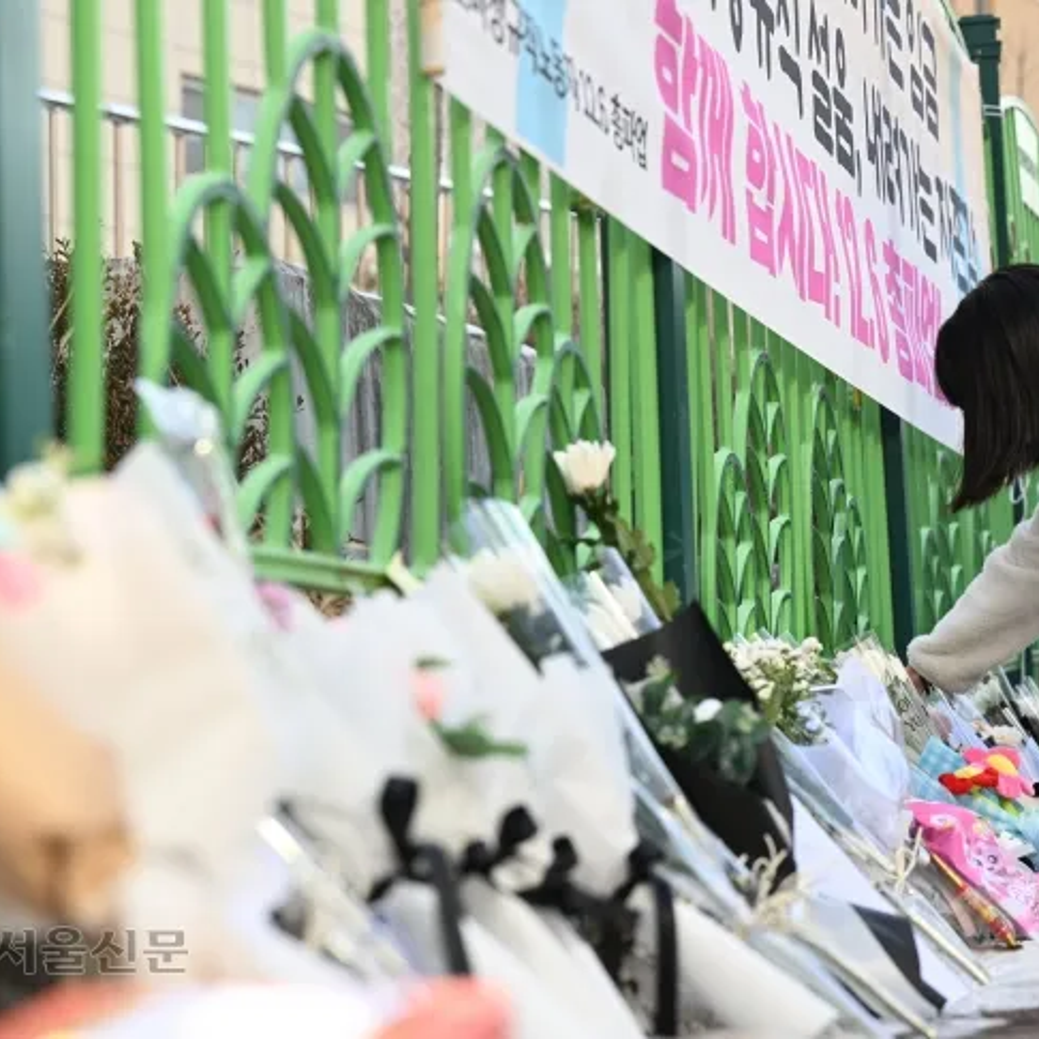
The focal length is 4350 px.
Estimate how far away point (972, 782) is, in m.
7.978
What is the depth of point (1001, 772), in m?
8.341
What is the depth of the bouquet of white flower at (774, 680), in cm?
652.1
